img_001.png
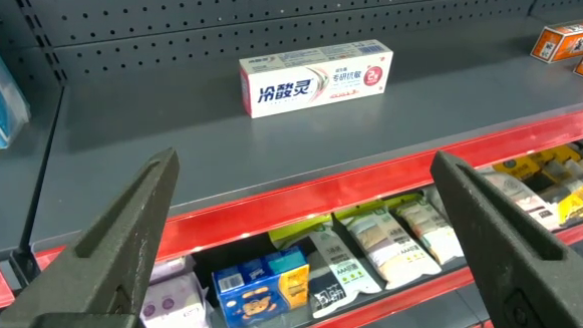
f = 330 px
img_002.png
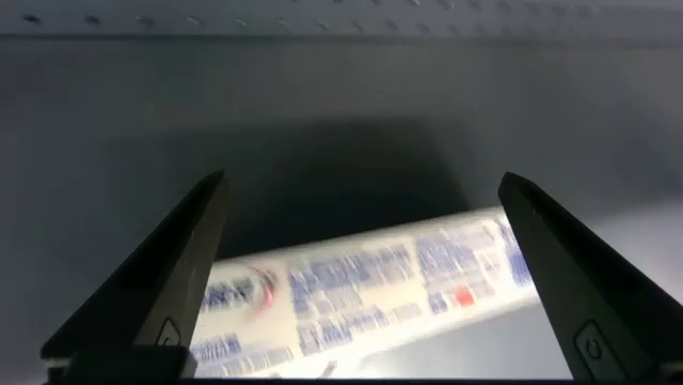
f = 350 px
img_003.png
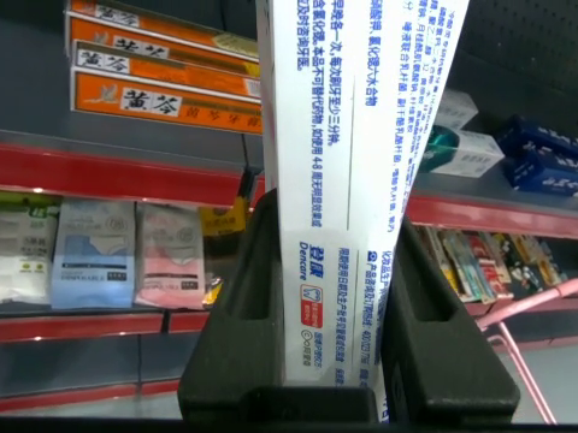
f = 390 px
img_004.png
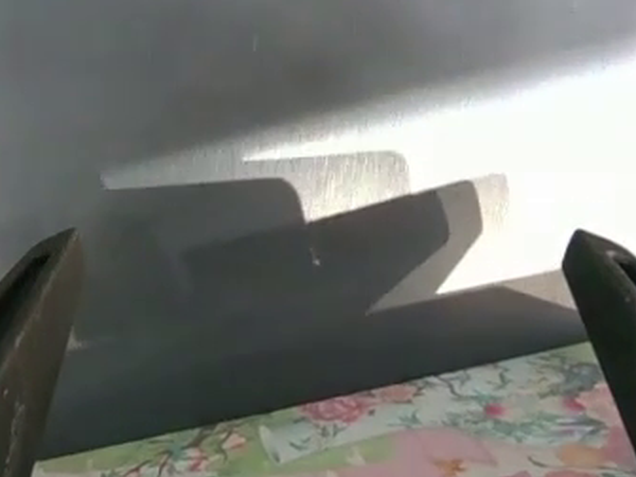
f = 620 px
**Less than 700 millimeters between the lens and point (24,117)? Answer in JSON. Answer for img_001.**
{"answer": true}

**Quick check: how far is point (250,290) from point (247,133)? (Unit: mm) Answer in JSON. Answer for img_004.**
{"answer_mm": 35}

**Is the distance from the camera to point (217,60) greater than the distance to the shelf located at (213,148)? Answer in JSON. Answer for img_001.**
{"answer": true}

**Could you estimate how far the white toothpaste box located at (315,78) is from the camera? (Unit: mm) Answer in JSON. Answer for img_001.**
{"answer_mm": 411}

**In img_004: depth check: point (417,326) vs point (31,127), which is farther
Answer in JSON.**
{"answer": "point (417,326)"}

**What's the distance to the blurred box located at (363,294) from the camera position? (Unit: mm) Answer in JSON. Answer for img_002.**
{"answer_mm": 145}

